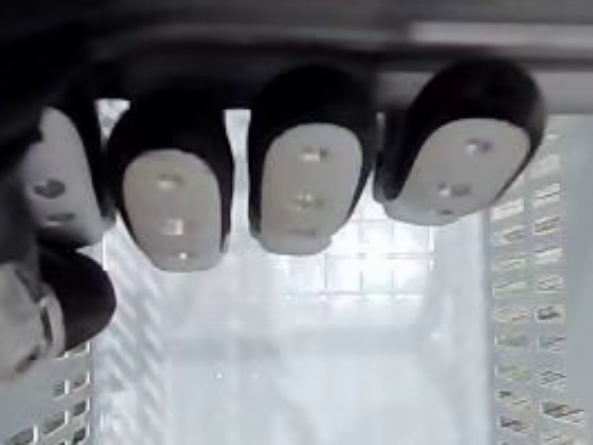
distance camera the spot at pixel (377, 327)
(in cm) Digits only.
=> 36.0
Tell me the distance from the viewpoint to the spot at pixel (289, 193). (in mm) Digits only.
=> 92
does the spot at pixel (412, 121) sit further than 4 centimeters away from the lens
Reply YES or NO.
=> YES
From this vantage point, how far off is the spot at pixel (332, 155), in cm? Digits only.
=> 8.4
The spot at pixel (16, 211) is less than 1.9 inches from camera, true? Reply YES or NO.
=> NO
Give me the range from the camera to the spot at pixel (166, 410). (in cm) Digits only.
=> 33.8
